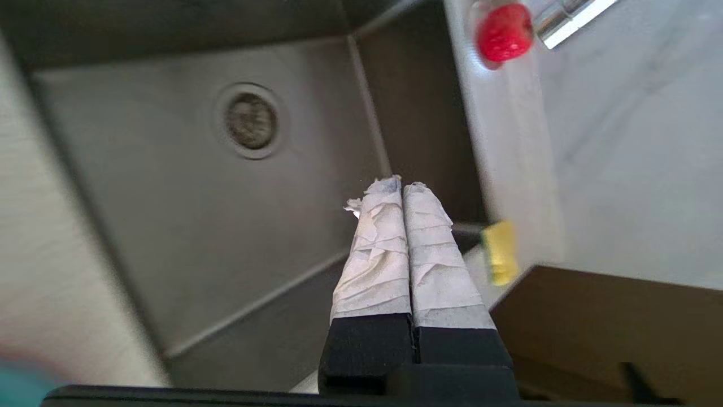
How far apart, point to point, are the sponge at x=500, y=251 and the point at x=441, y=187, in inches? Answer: Approx. 6 in.
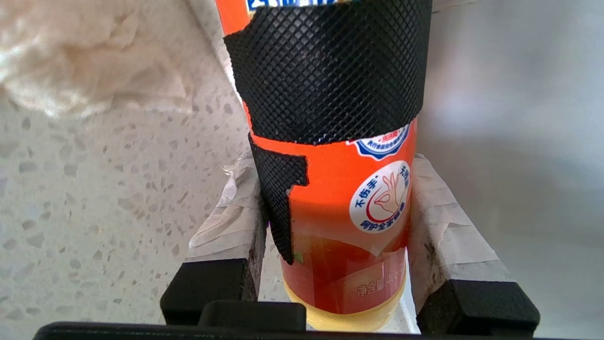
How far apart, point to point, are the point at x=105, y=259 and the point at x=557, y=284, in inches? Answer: Approx. 7 in.
